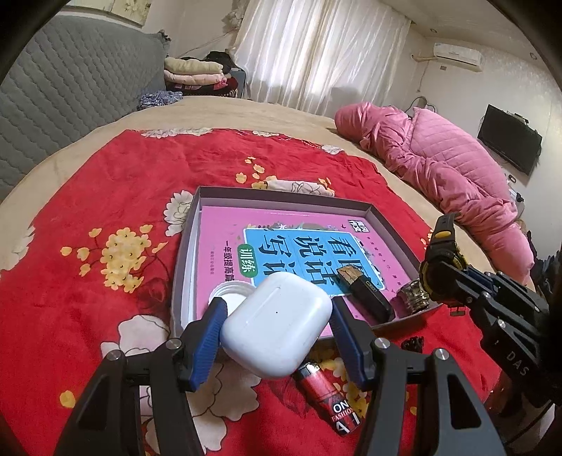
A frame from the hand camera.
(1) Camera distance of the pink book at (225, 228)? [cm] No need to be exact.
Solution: It's 27 centimeters away.
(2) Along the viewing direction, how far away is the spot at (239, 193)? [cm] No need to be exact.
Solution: 31 centimeters.
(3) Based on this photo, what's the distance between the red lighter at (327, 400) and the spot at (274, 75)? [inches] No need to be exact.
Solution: Close to 115 inches.
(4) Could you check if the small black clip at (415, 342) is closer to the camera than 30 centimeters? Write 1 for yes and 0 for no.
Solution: 1
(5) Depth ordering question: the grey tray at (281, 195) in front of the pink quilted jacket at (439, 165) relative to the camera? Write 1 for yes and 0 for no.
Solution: 1
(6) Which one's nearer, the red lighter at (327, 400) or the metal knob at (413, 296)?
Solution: The red lighter is in front.
